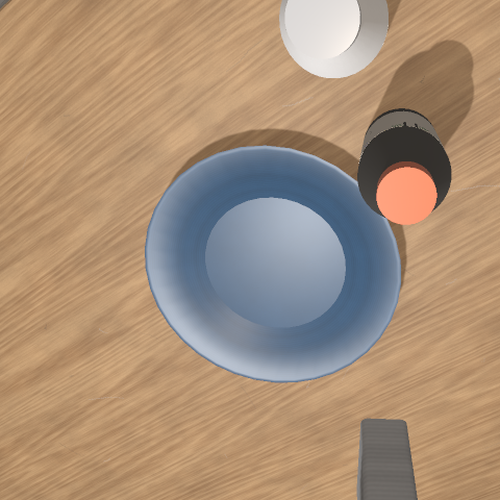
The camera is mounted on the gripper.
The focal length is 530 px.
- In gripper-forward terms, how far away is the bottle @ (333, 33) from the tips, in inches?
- Approx. 5.4 in.
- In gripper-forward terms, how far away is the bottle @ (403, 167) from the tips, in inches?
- Approx. 6.4 in.
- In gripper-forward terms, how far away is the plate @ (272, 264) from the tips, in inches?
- Approx. 11.2 in.
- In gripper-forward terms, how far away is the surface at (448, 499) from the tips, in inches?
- Approx. 10.1 in.
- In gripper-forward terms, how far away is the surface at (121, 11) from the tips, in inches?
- Approx. 12.2 in.
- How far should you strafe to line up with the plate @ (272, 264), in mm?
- Probably 86 mm to the left.
